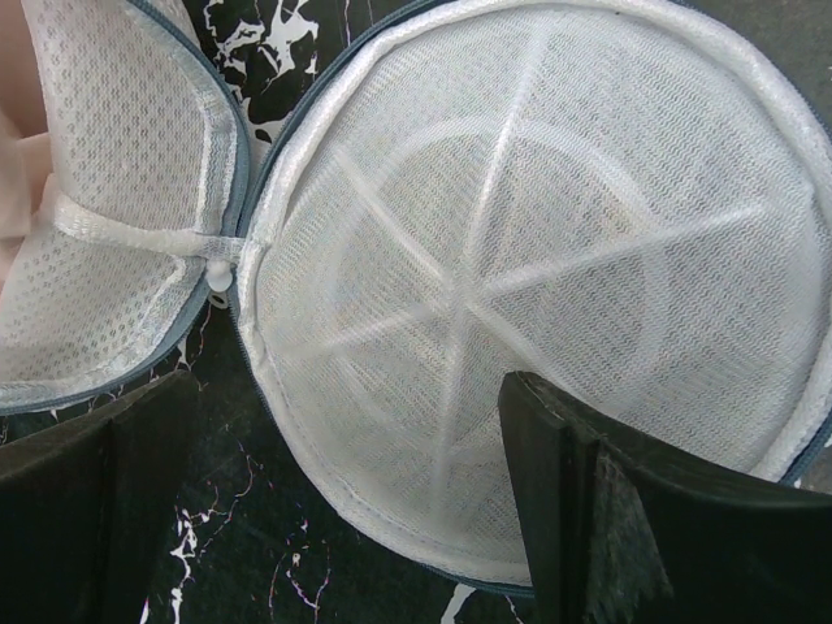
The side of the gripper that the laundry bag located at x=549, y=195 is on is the right.
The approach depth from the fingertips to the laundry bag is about 3.2 cm.
